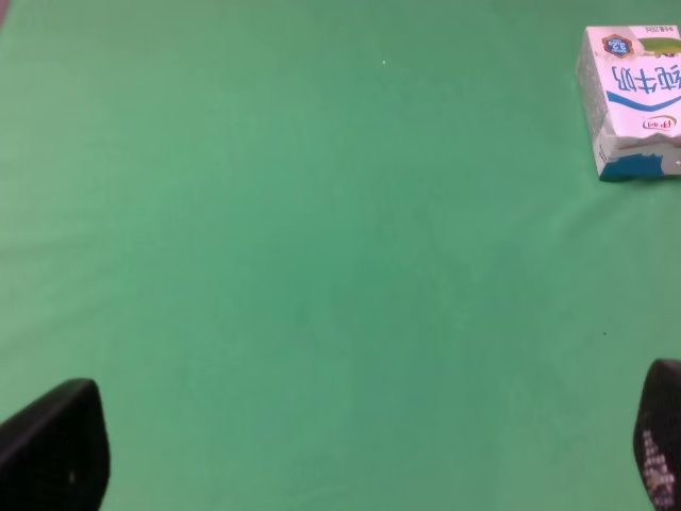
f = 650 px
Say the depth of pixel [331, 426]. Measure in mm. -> 360 mm from the camera.
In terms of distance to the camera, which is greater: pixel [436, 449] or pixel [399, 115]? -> Pixel [399, 115], by depth.
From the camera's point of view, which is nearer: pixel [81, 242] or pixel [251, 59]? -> Pixel [81, 242] is in front.
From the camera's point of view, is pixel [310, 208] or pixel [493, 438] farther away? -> My answer is pixel [310, 208].
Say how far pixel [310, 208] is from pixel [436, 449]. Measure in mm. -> ~180 mm
